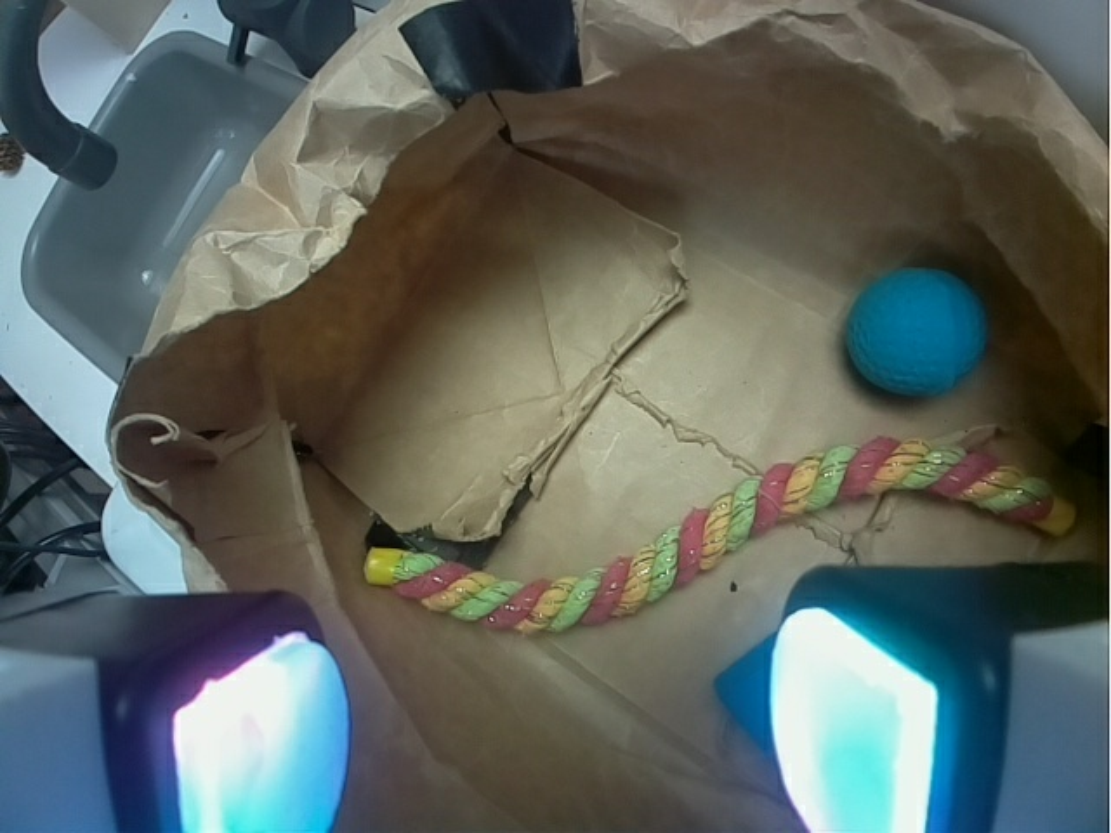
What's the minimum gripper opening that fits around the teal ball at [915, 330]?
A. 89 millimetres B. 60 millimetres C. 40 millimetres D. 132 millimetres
C
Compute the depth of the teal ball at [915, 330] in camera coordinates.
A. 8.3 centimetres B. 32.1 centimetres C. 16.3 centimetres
C
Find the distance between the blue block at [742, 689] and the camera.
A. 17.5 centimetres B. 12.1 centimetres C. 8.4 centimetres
A
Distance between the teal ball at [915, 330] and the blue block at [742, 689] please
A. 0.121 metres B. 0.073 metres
A
